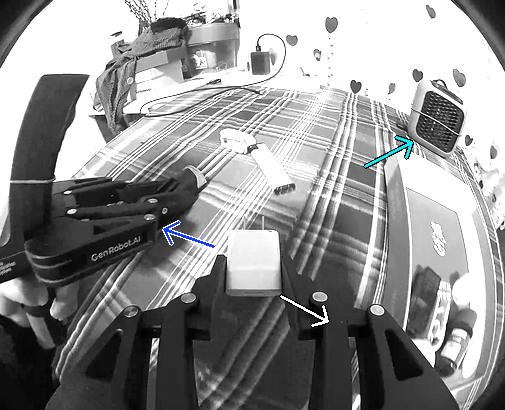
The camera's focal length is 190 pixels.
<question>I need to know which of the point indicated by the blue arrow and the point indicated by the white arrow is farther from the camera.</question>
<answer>The point indicated by the blue arrow.</answer>
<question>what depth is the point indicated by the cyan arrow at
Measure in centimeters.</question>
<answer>About 24.7 cm.</answer>
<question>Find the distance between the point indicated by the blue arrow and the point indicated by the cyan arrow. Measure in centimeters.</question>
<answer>About 40.6 cm.</answer>
